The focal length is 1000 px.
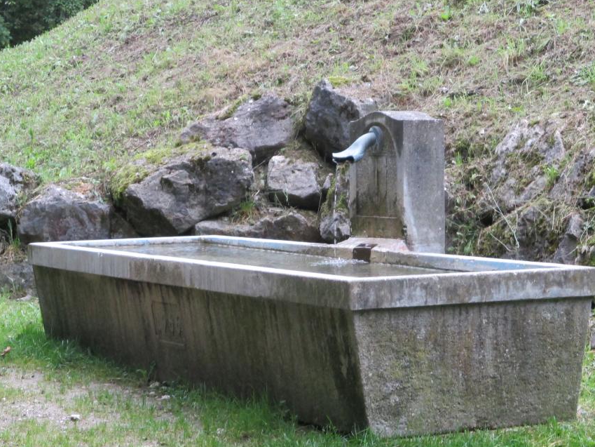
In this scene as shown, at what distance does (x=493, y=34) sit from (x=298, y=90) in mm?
2379

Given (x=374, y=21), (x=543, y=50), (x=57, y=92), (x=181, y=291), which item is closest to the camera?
(x=181, y=291)

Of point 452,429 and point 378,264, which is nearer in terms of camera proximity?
point 452,429

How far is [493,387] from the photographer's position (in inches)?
209

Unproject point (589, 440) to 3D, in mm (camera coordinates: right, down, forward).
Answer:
(1514, 1122, 5180)

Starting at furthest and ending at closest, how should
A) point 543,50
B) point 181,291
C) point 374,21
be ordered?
point 374,21 > point 543,50 > point 181,291

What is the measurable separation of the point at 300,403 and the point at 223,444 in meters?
0.52

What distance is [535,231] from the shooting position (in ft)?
28.3

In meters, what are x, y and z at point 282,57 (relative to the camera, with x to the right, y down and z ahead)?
(-0.21, -2.23, 13.45)

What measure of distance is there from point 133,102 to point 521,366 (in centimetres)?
1006

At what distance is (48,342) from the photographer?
8148 millimetres

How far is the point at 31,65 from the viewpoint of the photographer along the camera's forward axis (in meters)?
18.5

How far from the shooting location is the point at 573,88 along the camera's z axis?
9.81 meters

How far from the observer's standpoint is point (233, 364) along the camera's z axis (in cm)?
614

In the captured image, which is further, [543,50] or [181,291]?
[543,50]

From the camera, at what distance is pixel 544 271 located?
17.3 feet

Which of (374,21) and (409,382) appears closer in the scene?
(409,382)

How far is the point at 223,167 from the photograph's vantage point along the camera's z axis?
10580mm

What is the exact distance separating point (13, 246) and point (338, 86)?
13.5 feet

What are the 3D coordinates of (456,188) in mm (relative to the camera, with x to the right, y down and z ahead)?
(1523, -335, 9583)

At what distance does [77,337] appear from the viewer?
7918 millimetres

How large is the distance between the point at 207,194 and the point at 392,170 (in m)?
3.72

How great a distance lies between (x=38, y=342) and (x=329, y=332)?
3787mm
